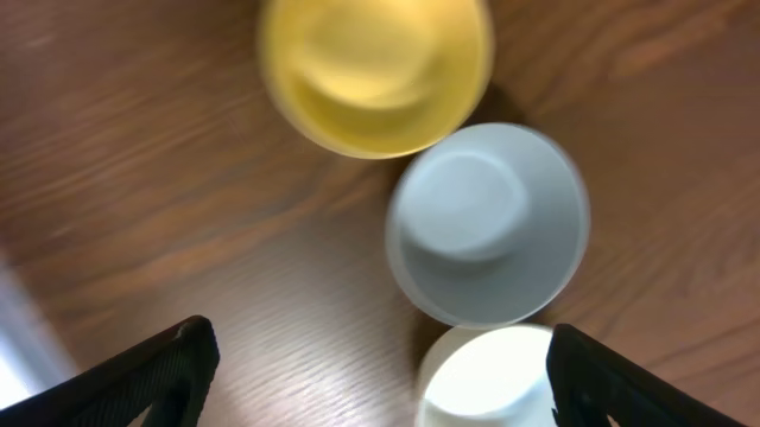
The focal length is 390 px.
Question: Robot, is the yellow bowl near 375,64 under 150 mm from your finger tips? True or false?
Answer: False

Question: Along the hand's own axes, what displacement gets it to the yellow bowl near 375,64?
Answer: 2 mm to the left, 55 mm up, 192 mm forward

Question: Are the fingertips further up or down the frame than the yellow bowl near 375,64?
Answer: Down

